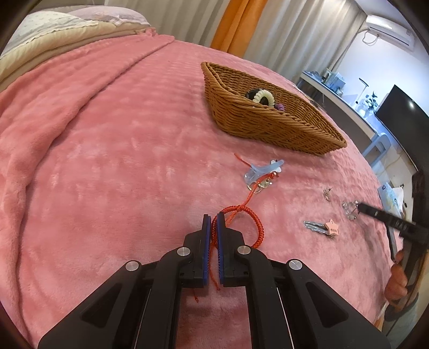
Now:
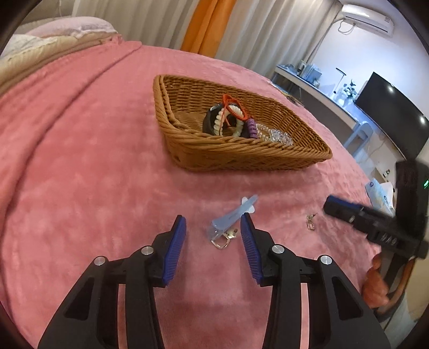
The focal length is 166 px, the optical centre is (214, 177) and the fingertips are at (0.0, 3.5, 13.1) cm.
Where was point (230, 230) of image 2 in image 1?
[263, 179]
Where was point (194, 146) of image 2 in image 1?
[241, 106]
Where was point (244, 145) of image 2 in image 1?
[277, 113]
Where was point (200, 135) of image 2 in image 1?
[246, 99]
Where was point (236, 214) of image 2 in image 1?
[268, 169]
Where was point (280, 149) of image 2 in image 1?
[303, 124]
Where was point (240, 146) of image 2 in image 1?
[275, 113]
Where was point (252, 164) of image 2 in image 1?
[279, 140]
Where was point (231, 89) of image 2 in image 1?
[263, 82]
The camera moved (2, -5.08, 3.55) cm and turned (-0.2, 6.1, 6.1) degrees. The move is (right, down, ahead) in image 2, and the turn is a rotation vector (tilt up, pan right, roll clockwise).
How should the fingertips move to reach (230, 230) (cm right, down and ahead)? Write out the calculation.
In image 1: (263, 179)
Lens distortion: small
Corrected for the turn = (263, 179) rotated by (0.2, -6.1, -6.1) degrees = (244, 174)
Shift in y = 174 - 230 = -56 px
Pixels from centre = 174 - 177 = -3 px
Depth = (focal length * move down - pixels from centre * move ahead) / shift = (166 * (-5.08) - (-3) * 3.55) / (-56) = (-843.28 - (-10.65)) / (-56) = -832.63 / (-56) = 14.9 cm
Right of the camera ~ 1.5 cm
Down from the camera ~ 4.9 cm
Offset = (right, down, depth) - fingertips = (1.5, 4.9, 14.9) - (0.0, 3.5, 13.1) = (1.5, 1.4, 1.8) cm
Between the fingers? no
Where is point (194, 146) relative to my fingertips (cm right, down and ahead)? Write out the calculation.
In image 1: (241, 106)
Lens distortion: too large to triangulate
Depth ~ 12.3 cm
Right of the camera = (x - centre x) * depth / focal length = (194 - 214) * 12.3 / 166 = -1.5 cm
Down from the camera = (y - centre y) * depth / focal length = (146 - 177) * 12.3 / 166 = -2.3 cm
Offset = (right, down, depth) - fingertips = (-1.5, -2.3, 12.3) - (0.0, 3.5, 13.1) = (-1.5, -5.8, -0.8) cm
Between the fingers? no
